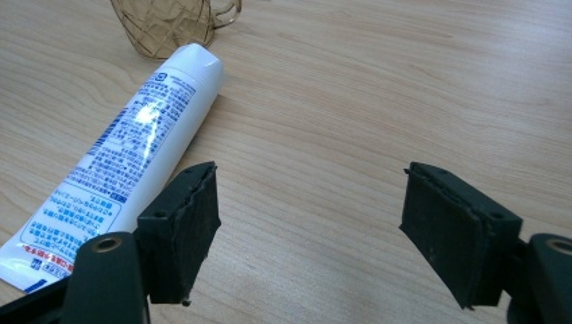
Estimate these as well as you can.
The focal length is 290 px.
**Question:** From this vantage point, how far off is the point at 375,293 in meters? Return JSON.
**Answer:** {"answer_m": 0.133}

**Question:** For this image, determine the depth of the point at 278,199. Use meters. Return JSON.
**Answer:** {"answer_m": 0.163}

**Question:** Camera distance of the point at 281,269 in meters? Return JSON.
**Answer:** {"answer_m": 0.140}

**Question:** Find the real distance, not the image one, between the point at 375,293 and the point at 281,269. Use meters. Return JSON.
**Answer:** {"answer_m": 0.045}

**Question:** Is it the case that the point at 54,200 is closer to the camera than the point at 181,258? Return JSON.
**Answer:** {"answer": false}

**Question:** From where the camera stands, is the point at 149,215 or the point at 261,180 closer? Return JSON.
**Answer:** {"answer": "point at 149,215"}

